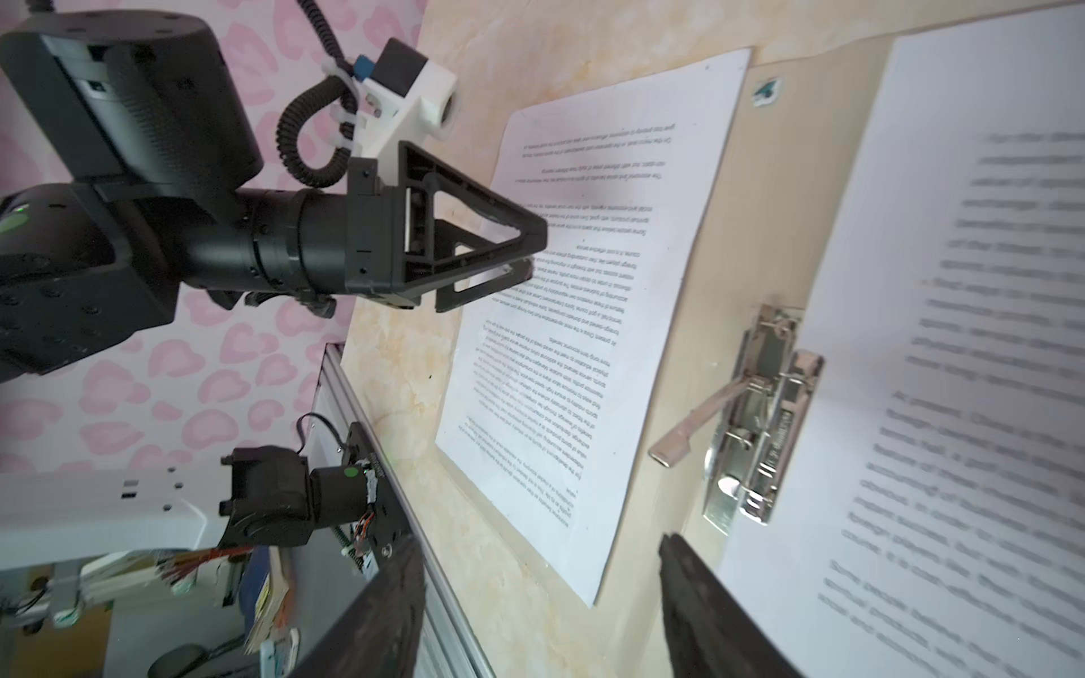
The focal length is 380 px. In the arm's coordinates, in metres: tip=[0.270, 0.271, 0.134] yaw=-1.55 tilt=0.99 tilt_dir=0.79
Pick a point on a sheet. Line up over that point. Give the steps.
Sheet: pixel (608, 161)
Going straight down, the gripper lands at: (727, 489)
Error right in the picture: about -0.058 m
Error up in the picture: about 0.186 m
Picture right, in the arm's axes = (cos(yaw), sin(yaw)) = (cos(-1.55), sin(-1.55)) = (0.021, -1.000)
Picture up, in the arm's axes = (-sin(yaw), cos(yaw)) = (1.000, 0.021)
Move = error right * picture right + error up * picture up = -0.058 * (0.021, -1.000) + 0.186 * (1.000, 0.021) = (0.185, 0.062) m
Target = tip + move = (0.270, 0.271) + (0.185, 0.062) = (0.455, 0.333) m
Distance to move = sqrt(0.185^2 + 0.062^2) = 0.195 m
Already lined up (within 0.02 m)? 0.195 >= 0.02, so no
